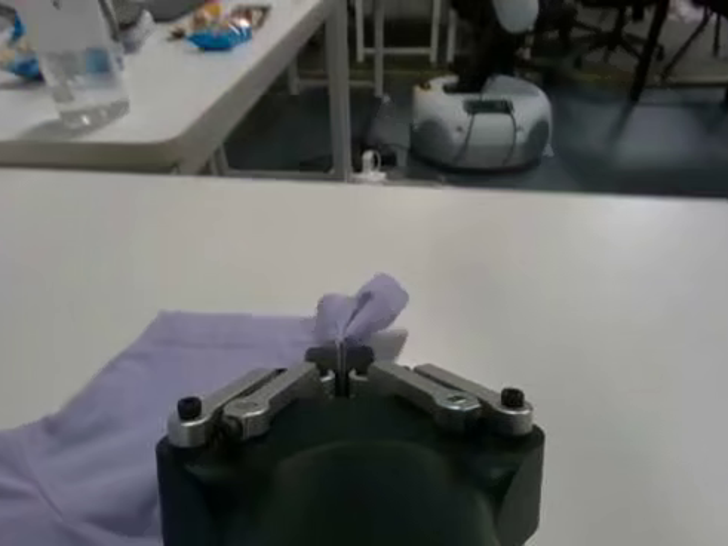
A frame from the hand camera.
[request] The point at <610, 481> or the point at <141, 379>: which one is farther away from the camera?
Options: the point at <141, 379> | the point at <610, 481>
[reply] the point at <141, 379>
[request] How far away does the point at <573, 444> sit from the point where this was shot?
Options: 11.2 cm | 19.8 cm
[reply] 19.8 cm
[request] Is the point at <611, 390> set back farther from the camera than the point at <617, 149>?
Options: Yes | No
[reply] No
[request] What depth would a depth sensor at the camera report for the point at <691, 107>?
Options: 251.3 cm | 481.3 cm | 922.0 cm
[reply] 251.3 cm
